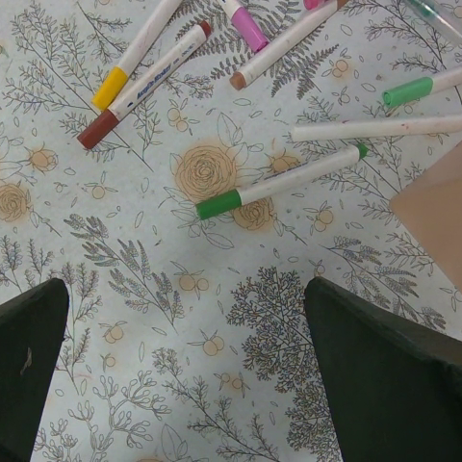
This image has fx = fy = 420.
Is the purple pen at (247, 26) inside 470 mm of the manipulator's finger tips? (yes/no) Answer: Yes.
